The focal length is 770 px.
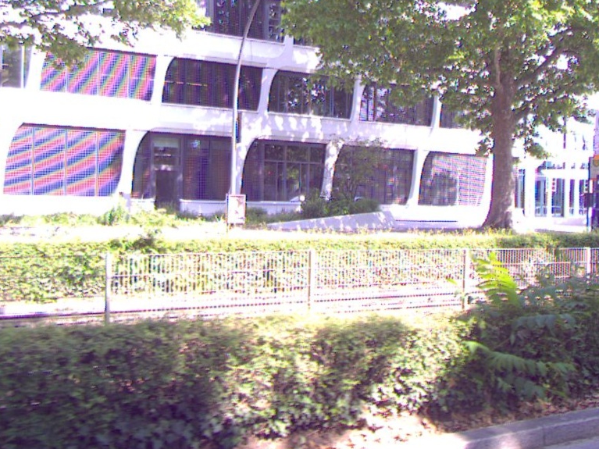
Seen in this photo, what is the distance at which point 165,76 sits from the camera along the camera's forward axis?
36.6 meters

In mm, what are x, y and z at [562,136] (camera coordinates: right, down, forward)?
(26858, -8762, 79876)

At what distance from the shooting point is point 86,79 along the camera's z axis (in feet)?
113

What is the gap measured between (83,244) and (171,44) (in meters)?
26.9

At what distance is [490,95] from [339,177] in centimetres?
758

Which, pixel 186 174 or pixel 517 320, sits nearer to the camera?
pixel 517 320

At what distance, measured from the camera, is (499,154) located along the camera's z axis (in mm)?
32420

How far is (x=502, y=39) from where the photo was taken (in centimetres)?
3190

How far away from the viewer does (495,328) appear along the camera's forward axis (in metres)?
5.62

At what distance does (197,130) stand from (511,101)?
48.4 ft

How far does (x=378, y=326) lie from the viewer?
5058 millimetres

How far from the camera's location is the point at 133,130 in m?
35.5

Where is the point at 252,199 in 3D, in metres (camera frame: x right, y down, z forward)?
(-2.24, -1.16, 36.21)

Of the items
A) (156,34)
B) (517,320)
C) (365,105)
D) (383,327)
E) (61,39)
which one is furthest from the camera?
(365,105)

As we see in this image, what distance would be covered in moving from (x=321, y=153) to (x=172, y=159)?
862 cm

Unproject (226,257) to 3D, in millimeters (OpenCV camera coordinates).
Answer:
(-1164, 494, 12213)

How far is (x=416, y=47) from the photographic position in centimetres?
3224

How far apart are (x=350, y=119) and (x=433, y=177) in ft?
23.0

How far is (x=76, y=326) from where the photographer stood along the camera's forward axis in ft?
28.8

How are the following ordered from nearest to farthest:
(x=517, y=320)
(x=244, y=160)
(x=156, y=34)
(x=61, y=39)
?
(x=517, y=320) → (x=61, y=39) → (x=156, y=34) → (x=244, y=160)

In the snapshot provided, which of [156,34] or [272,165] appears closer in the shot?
[156,34]

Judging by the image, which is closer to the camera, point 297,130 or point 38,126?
point 38,126

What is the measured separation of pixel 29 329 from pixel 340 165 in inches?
1048
